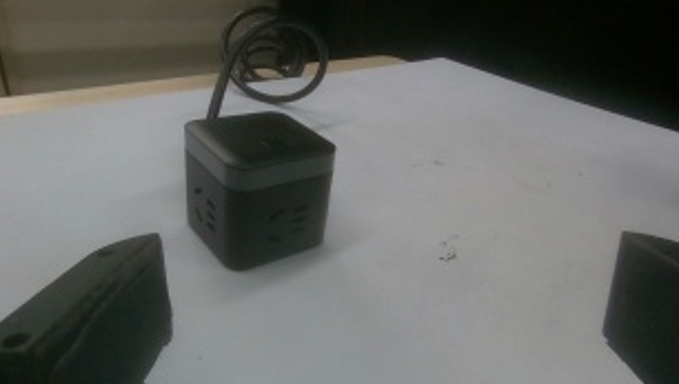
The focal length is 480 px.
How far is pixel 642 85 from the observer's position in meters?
0.664

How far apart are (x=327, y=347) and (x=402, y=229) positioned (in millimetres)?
109

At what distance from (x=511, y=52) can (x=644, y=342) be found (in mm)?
825

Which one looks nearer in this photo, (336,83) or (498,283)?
(498,283)

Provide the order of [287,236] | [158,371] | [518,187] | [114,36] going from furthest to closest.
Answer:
[114,36] → [518,187] → [287,236] → [158,371]

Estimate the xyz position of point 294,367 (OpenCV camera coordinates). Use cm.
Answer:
(-1.8, 6.9, 18.5)

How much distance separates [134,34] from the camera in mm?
1544

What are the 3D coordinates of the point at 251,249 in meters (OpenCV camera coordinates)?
(-0.042, 0.028, 0.230)

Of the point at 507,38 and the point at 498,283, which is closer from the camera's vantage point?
the point at 498,283

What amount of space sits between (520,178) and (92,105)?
0.349 meters

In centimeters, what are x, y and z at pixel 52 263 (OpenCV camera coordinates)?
(-13.5, 3.3, 22.1)

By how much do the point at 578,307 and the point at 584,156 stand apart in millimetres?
242

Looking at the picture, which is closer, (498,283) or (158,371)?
(158,371)

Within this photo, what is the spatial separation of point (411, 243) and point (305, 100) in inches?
9.33

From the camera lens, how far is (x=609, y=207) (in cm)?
35.6

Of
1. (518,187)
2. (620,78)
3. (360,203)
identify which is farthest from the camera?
(620,78)

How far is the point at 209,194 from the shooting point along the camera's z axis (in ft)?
0.751

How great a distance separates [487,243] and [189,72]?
1653 millimetres

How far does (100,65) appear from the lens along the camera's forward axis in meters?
1.504

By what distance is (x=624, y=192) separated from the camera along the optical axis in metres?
0.384

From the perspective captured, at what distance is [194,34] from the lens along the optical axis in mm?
1699

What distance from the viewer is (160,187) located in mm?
294

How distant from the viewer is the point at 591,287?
10.30 inches
